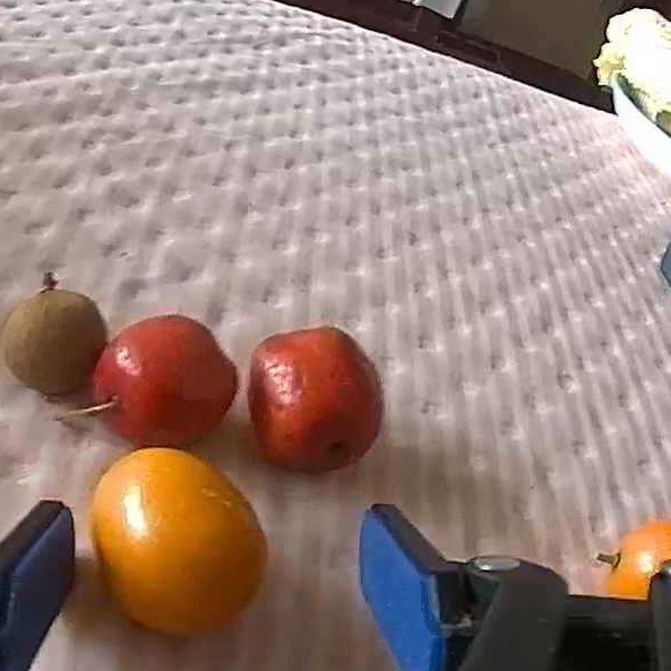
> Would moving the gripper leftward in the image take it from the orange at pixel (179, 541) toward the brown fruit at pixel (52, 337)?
yes
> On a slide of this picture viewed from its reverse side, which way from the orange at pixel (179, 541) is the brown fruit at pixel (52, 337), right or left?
right
